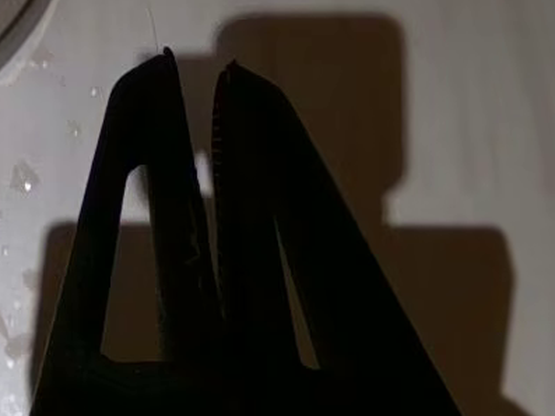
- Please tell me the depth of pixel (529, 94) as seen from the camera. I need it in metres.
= 0.224
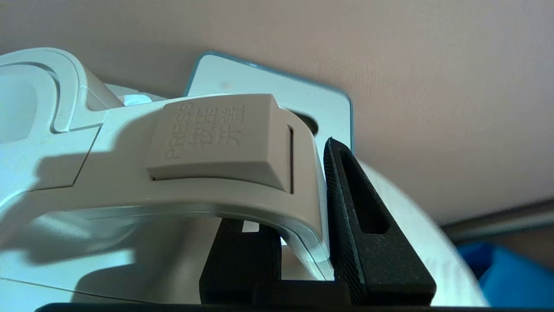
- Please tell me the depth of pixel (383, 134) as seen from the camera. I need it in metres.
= 0.374
